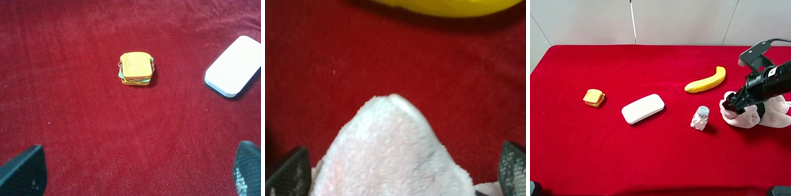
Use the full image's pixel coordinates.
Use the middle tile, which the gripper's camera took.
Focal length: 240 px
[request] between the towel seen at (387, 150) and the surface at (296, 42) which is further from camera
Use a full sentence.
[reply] Comparing the towel seen at (387, 150) with the surface at (296, 42), the object at greater depth is the surface at (296, 42).
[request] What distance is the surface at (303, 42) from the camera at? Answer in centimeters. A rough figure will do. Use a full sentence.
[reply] The surface at (303, 42) lies at roughly 18 centimeters from the camera.
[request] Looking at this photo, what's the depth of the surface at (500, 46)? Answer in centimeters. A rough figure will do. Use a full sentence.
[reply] From where the picture was taken, the surface at (500, 46) is about 20 centimeters away.
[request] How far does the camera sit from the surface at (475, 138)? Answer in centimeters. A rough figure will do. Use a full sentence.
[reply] Seen from the camera, the surface at (475, 138) lies at a depth of 20 centimeters.
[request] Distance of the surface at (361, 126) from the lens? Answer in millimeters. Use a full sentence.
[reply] The z-distance from the camera to the surface at (361, 126) is 114 millimeters.
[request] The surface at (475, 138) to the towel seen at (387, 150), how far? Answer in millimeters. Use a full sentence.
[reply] From the surface at (475, 138) to the towel seen at (387, 150) it is 111 millimeters.
